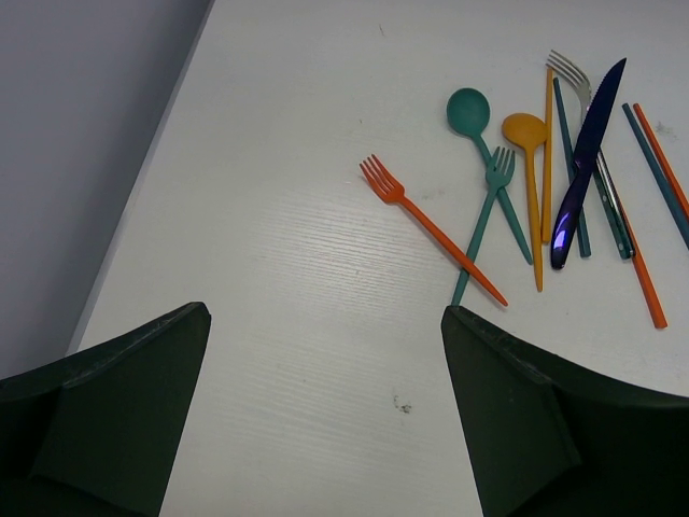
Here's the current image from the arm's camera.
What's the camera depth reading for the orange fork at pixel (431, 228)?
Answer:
roughly 36.5 centimeters
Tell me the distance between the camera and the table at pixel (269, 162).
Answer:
roughly 40.2 centimeters
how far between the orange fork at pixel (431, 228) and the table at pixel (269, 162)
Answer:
roughly 16.5 centimeters
